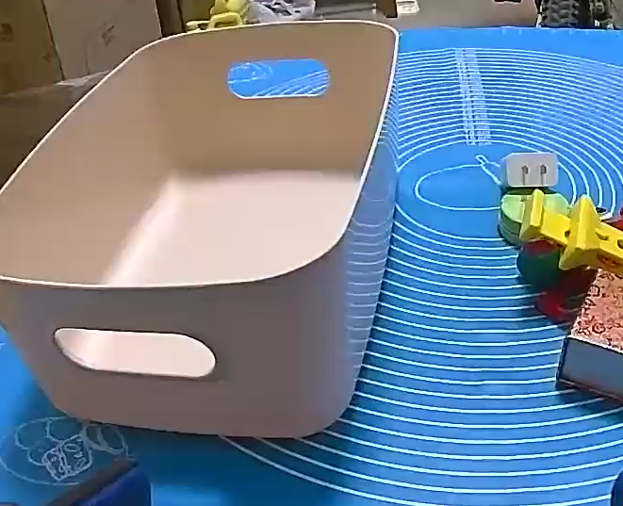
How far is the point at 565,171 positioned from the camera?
51.1 cm

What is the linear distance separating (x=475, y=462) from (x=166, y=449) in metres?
0.16

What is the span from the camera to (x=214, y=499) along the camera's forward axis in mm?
328

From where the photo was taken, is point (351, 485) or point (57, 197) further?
point (57, 197)

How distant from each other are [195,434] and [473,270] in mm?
199

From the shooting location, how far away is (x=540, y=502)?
0.974 feet

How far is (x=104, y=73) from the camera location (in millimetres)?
1166

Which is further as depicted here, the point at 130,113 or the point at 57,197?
the point at 130,113

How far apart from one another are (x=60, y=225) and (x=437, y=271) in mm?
239

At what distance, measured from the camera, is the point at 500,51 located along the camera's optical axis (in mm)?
715

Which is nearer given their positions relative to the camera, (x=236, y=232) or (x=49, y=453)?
(x=49, y=453)

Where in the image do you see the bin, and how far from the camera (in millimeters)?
[197,242], 505 millimeters

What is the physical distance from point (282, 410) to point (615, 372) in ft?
0.55

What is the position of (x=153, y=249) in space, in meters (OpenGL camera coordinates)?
(-0.116, 0.004, -0.504)

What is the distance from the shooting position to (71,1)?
1050mm

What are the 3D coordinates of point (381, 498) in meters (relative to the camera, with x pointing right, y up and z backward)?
(0.031, -0.115, -0.315)

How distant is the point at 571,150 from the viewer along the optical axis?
1.758 feet

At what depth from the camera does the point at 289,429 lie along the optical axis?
0.34 meters
